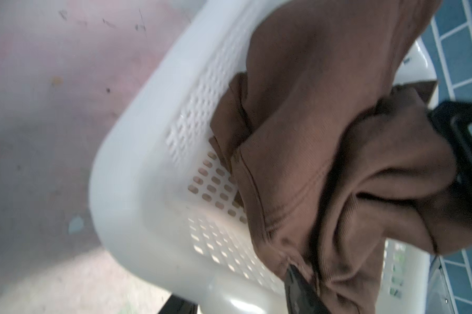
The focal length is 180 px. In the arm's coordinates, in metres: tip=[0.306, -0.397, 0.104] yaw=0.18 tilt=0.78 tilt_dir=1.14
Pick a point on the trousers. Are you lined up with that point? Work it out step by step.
Trousers: at (323, 136)
Going straight down, the gripper lands at: (194, 239)
Offset right in the picture ≈ 0.051 m
Offset up in the picture ≈ 0.072 m
Picture right, in the arm's axes = (cos(yaw), sin(yaw)) = (cos(0.18), sin(0.18)) = (0.984, 0.179)
Picture up, in the arm's axes = (-sin(yaw), cos(yaw)) = (-0.179, 0.984)
Move = offset right × picture right + offset up × picture up = 0.051 × (0.984, 0.179) + 0.072 × (-0.179, 0.984) = (0.037, 0.080) m
Goal = tip + move = (0.306, -0.397) + (0.037, 0.080) = (0.343, -0.317) m
Length of the move = √(0.037² + 0.080²) = 0.088 m
Lined up (within 0.02 m)? 0.088 ≥ 0.02, so no
